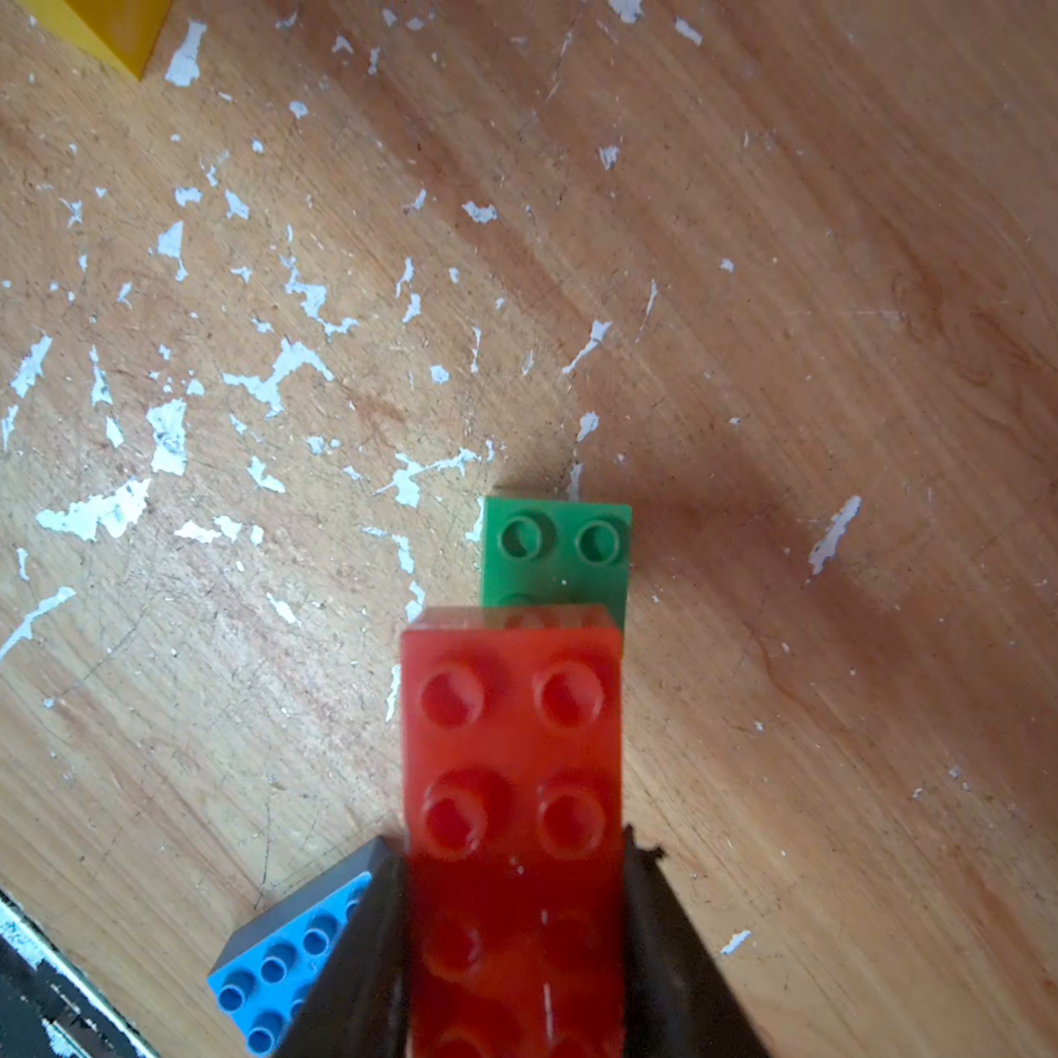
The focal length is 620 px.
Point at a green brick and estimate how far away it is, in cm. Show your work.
Pixel: (556, 546)
Edge pixels: (484, 556), (627, 566)
Span in the image = √((627 − 484)² + (566 − 556)²) = 143 px
Actual span ≈ 2.9 cm
Depth = focal length × actual span / span in the image = 620 × 2.9 / 143 = 12.6 cm
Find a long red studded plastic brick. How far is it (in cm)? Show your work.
Pixel: (508, 676)
Edge pixels: (409, 851), (620, 849)
Span in the image = √((620 − 409)² + (851 − 849)²) = 211 px
Actual span ≈ 2.9 cm
Depth = focal length × actual span / span in the image = 620 × 2.9 / 211 = 8.5 cm
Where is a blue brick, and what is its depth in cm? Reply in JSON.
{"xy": [275, 955], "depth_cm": 19.3}
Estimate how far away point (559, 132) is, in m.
0.20
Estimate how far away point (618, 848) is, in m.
0.08
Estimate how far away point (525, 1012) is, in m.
0.08
